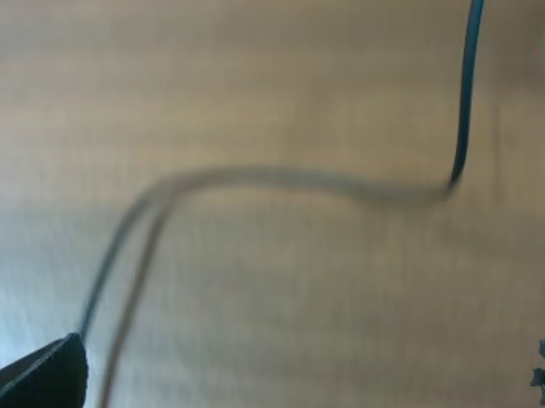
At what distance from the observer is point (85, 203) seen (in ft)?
0.914

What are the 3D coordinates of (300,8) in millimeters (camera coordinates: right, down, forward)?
(22, -154, 384)

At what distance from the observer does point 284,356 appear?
0.658 feet

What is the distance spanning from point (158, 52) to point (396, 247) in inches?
9.54

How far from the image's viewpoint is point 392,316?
7.96 inches

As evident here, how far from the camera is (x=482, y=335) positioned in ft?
0.622

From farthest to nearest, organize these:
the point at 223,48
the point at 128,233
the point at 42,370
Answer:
the point at 223,48 → the point at 128,233 → the point at 42,370

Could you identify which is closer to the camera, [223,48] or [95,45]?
[223,48]

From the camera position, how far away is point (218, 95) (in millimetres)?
323

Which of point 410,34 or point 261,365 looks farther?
point 410,34

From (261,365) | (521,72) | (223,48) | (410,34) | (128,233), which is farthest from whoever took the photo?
(223,48)

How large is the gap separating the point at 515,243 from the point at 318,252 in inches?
3.48

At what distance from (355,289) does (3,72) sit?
0.321 metres

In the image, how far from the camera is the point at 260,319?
0.213 meters

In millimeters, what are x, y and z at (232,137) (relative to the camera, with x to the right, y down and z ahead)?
(-22, -39, 294)

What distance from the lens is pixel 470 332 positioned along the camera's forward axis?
7.52 inches

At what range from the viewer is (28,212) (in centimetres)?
28.2

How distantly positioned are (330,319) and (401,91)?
0.516ft

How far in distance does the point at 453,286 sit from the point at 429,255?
0.72 inches

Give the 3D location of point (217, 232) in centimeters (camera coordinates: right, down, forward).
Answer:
(-2.6, 1.4, 24.9)

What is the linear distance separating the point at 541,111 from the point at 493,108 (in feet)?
0.086

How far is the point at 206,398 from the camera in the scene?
196mm

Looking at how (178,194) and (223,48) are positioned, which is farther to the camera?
(223,48)
